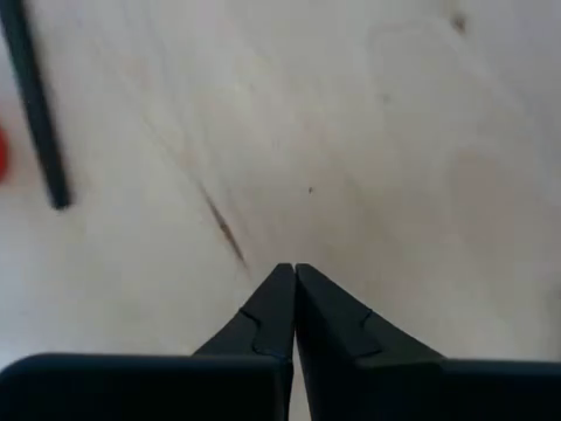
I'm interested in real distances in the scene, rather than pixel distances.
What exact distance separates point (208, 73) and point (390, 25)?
0.054m

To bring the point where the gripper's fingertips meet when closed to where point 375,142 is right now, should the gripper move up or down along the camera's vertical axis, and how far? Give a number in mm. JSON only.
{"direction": "up", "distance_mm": 40}

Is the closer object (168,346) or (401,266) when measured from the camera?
(401,266)

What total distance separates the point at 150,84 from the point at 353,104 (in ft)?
0.214

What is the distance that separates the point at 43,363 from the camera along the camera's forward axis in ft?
0.110

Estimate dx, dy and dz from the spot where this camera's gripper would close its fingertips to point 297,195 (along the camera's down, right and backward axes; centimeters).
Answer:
(-2.5, 0.2, -0.9)

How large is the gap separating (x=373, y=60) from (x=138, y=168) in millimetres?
82

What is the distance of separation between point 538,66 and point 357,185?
0.174 ft

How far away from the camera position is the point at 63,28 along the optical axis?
4.85 inches

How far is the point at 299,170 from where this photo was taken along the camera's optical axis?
4.59 inches

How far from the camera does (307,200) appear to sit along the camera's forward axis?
118 millimetres

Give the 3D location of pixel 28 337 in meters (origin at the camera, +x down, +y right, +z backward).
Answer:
(0.055, -0.110, -0.157)

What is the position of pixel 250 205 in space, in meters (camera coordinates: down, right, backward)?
(-0.002, -0.010, -0.122)

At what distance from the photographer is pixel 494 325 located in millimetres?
114

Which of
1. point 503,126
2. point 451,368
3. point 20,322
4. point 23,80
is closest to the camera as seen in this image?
point 451,368

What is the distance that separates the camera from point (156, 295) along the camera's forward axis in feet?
0.450

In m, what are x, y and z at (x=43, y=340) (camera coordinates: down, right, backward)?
(0.056, -0.102, -0.155)

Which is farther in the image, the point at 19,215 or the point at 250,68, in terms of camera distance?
the point at 19,215

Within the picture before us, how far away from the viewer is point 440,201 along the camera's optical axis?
11.0cm

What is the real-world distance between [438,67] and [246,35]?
5.5 centimetres

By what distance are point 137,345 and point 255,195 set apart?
79 mm

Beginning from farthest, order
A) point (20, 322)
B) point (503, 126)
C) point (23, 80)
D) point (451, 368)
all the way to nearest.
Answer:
1. point (20, 322)
2. point (23, 80)
3. point (503, 126)
4. point (451, 368)

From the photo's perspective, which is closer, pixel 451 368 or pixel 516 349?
pixel 451 368

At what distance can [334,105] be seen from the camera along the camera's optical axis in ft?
0.363

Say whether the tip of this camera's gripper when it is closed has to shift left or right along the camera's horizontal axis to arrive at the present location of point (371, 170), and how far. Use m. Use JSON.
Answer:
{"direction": "right", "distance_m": 0.023}

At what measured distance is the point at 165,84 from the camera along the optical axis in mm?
120

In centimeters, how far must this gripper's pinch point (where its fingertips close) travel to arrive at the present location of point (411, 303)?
3.9
